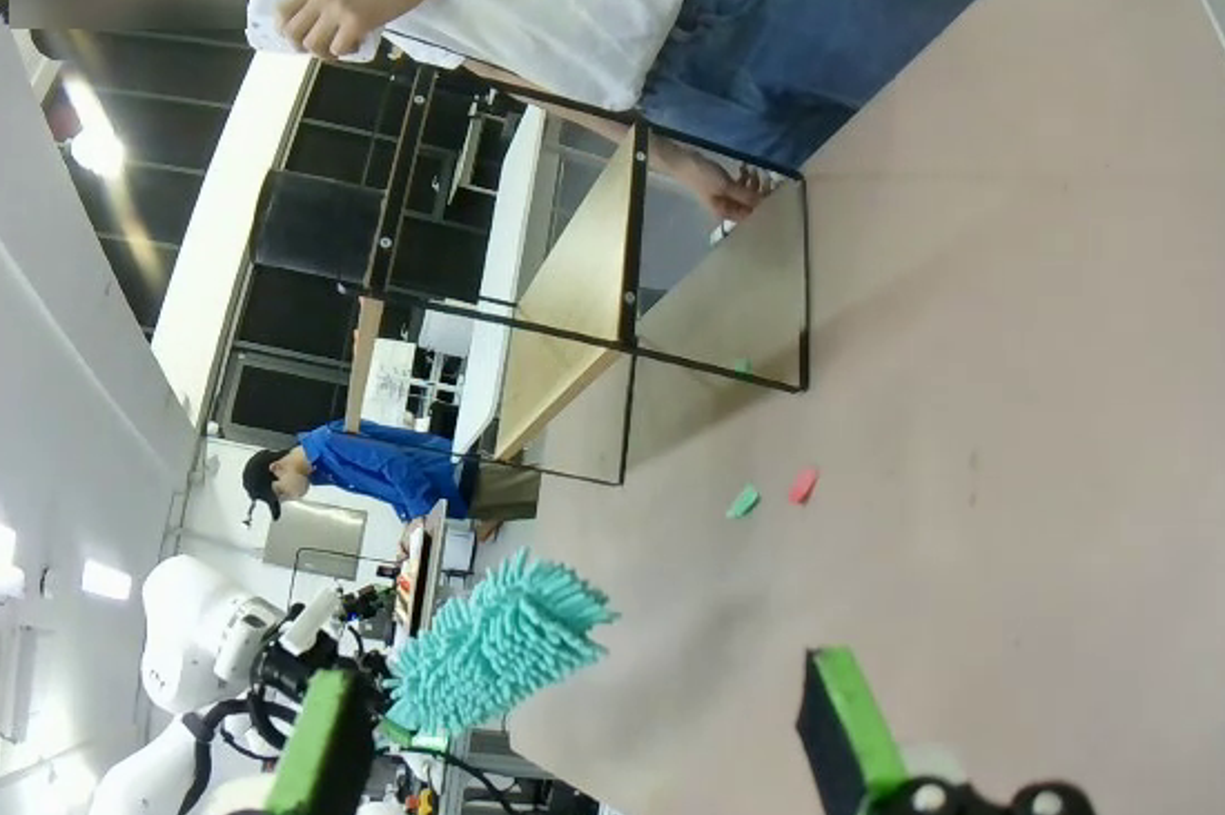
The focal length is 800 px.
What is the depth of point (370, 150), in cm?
526.1
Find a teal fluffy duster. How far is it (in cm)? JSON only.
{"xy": [506, 640], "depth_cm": 62.2}
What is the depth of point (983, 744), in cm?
35.4
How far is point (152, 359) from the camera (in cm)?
427.5
